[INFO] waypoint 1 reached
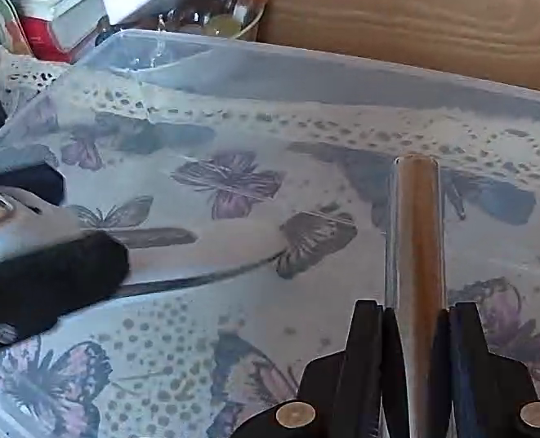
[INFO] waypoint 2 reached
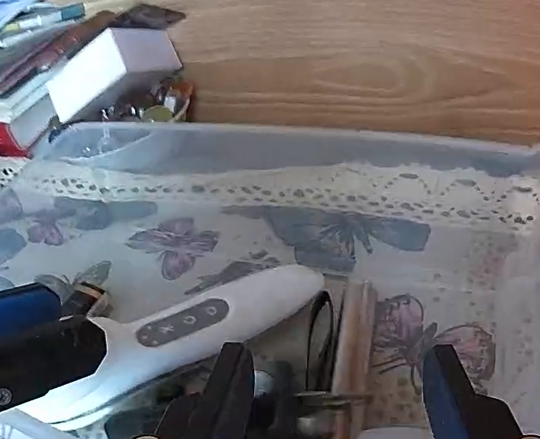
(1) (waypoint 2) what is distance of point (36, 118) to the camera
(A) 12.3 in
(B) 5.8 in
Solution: A
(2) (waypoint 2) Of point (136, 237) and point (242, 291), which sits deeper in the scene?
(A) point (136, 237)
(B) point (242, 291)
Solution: A
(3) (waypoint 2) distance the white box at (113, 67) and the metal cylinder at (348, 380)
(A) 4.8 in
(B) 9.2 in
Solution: B
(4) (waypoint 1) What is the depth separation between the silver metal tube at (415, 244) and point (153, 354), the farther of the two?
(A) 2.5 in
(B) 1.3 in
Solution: A
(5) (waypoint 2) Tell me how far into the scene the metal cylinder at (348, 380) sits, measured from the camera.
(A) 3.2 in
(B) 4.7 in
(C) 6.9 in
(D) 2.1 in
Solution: C
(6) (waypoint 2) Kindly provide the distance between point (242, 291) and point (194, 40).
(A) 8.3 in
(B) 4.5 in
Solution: A
